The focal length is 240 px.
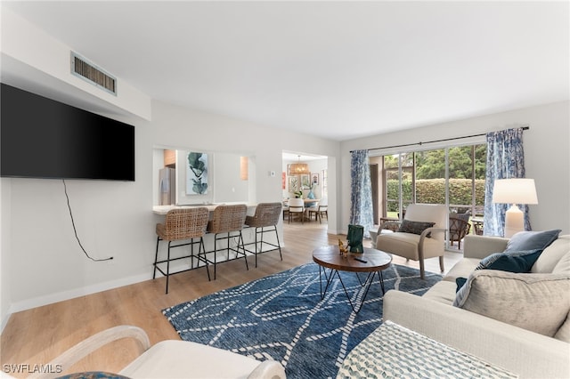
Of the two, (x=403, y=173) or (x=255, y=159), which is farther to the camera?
(x=403, y=173)

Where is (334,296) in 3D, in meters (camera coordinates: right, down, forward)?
(0.54, 1.16, 2.58)

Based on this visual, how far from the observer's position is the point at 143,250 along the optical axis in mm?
3143

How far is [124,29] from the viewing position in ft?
5.98

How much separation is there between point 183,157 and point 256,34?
3.32 metres

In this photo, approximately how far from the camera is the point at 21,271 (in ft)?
7.69

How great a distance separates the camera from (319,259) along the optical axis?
2.37 metres

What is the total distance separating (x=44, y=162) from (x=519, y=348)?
327 centimetres

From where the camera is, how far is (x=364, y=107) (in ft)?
11.8

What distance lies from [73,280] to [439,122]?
5982 mm

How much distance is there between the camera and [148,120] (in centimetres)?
313

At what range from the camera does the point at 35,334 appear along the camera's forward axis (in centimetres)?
195

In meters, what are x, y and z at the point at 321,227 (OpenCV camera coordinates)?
(1.15, 1.18, 7.40)

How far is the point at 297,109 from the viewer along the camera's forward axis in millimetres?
3688

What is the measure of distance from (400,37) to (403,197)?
4104 mm

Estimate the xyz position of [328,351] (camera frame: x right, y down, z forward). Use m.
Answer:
(0.31, 1.18, 1.73)

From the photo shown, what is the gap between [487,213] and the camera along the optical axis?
13.0ft

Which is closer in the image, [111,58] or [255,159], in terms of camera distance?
[111,58]

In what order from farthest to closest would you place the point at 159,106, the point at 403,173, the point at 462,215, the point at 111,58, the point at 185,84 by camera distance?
the point at 403,173 → the point at 462,215 → the point at 159,106 → the point at 185,84 → the point at 111,58

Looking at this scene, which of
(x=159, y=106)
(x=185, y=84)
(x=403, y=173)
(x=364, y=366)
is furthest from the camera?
(x=403, y=173)

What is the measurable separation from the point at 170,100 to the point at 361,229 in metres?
3.00

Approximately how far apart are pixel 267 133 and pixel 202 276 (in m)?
2.79

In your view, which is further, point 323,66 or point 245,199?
point 245,199
